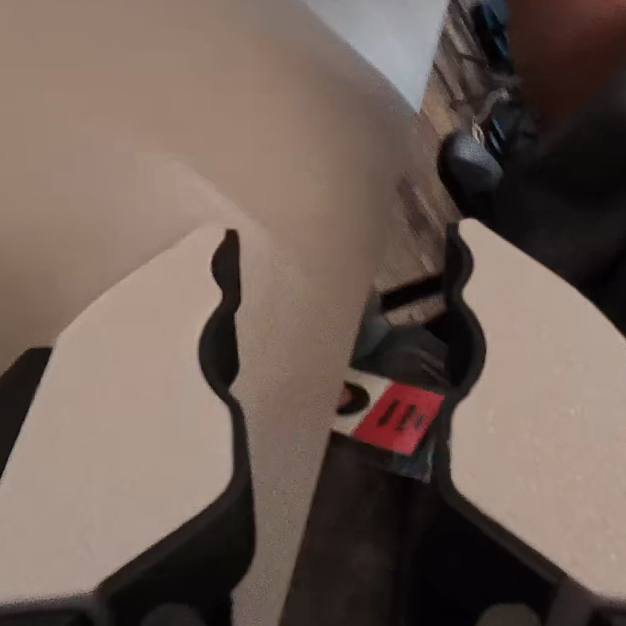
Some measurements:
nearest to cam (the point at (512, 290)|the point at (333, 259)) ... point at (512, 290)
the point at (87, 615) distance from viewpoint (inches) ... 2.5
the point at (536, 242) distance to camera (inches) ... 15.0
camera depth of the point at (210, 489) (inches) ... 2.9
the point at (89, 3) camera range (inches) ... 8.2
